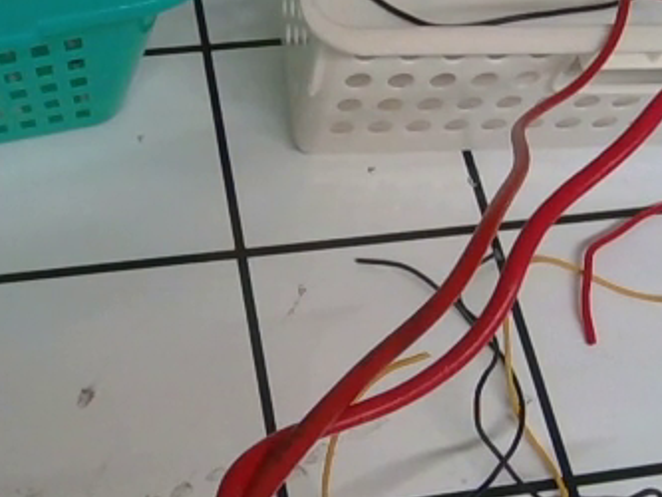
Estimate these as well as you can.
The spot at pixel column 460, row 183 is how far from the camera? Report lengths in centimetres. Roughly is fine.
roughly 33 cm
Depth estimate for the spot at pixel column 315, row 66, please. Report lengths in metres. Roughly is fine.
roughly 0.27 m
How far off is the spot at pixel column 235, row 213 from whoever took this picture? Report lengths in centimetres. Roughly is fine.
roughly 31 cm
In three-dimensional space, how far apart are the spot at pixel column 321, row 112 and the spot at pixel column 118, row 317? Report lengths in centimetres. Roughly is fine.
roughly 11 cm
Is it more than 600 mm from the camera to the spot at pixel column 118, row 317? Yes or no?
no
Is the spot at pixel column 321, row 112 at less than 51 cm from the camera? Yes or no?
yes
